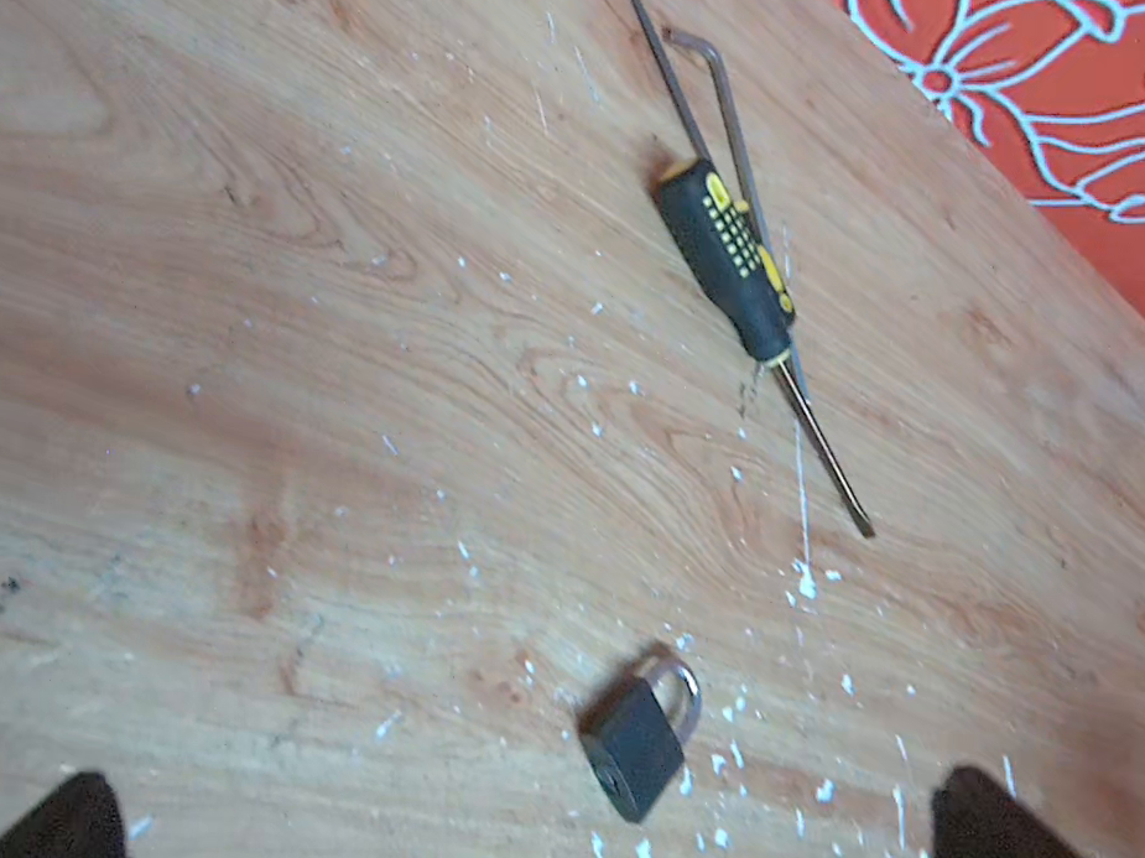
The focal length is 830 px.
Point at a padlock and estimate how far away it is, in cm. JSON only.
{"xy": [638, 739], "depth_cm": 27.6}
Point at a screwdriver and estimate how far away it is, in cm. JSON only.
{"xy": [712, 223], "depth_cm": 35.7}
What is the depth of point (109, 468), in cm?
21.4
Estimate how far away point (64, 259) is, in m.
0.221
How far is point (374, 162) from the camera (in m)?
0.290
